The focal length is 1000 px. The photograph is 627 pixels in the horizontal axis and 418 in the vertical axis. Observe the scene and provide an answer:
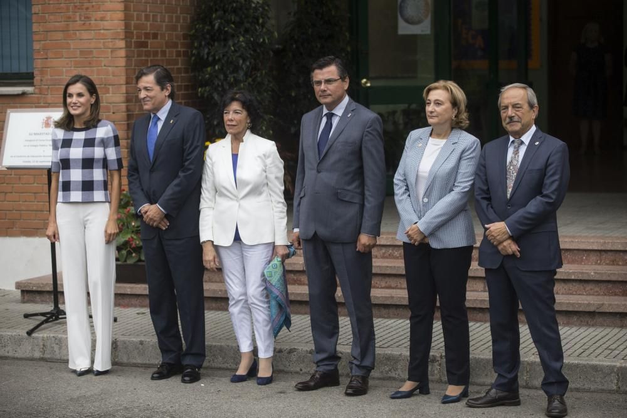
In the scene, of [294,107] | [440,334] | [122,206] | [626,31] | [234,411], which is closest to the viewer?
[234,411]

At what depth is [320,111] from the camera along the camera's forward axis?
21.7 ft

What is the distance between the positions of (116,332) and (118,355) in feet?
0.97

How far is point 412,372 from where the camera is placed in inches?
250

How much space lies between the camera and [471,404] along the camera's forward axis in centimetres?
607

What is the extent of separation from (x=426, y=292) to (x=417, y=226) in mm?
442

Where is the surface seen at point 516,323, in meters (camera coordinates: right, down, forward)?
(1.24, 0.70, 6.12)

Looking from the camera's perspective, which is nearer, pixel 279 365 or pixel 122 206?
pixel 279 365

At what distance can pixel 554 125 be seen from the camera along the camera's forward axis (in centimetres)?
1802

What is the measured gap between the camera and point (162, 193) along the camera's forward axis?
6.87m

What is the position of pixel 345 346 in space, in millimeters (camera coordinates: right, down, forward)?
(230, 983, 7148)

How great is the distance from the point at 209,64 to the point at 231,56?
264mm

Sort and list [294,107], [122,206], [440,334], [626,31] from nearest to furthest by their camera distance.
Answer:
[440,334]
[122,206]
[294,107]
[626,31]

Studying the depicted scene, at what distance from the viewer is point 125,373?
722 centimetres

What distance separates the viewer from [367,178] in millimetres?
6344

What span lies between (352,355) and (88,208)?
2.13m

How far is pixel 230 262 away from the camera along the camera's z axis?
269 inches

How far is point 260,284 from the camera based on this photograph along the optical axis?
677cm

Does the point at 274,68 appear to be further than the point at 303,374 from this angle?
Yes

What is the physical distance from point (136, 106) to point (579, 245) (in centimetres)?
426

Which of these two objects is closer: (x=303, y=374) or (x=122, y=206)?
(x=303, y=374)

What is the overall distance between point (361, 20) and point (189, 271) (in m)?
5.92

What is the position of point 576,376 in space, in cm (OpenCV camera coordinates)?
(169, 108, 646)
